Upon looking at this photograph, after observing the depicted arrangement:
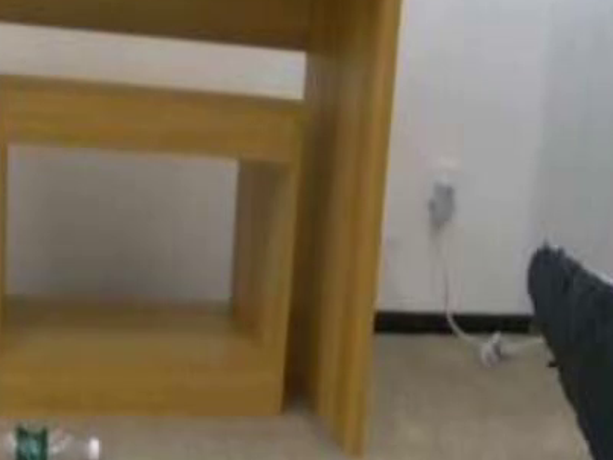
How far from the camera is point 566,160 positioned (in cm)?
223.6

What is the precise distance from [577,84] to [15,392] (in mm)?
1657

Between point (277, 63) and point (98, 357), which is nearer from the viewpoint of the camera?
point (98, 357)

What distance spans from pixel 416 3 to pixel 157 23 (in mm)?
788

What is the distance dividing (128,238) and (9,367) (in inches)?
22.29

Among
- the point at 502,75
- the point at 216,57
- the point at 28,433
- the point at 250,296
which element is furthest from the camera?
the point at 502,75

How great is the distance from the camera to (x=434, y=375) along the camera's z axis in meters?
1.839

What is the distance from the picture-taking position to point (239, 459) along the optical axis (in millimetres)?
1282

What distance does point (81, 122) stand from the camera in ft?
4.217

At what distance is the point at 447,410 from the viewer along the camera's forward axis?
1648 millimetres

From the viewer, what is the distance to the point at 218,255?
74.76 inches

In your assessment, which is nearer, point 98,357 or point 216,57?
point 98,357

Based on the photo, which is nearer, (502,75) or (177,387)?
(177,387)

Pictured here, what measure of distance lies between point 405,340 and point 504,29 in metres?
0.679

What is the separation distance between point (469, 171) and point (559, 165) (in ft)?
0.910

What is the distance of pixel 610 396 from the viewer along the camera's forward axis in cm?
11.6

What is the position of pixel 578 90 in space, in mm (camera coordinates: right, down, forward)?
(736, -287, 2222)

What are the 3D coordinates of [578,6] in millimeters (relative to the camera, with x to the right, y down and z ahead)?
(722, -453, 2189)

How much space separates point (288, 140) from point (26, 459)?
0.652 meters

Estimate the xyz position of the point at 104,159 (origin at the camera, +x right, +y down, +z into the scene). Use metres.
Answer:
(-0.503, -0.133, 1.775)

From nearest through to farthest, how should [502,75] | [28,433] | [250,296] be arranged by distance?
[28,433] < [250,296] < [502,75]

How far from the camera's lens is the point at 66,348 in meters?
1.382

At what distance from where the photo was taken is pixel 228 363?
145.1cm
